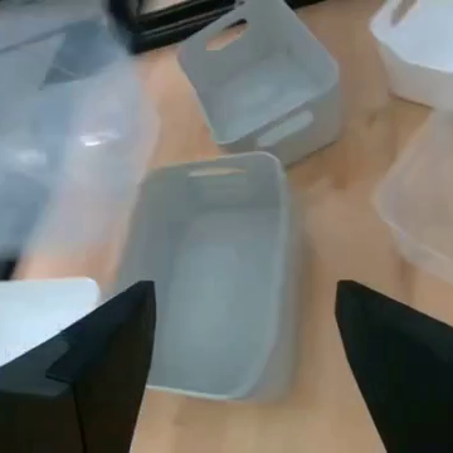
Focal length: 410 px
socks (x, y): not in the image
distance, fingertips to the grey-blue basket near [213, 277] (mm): 304
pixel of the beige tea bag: not in frame
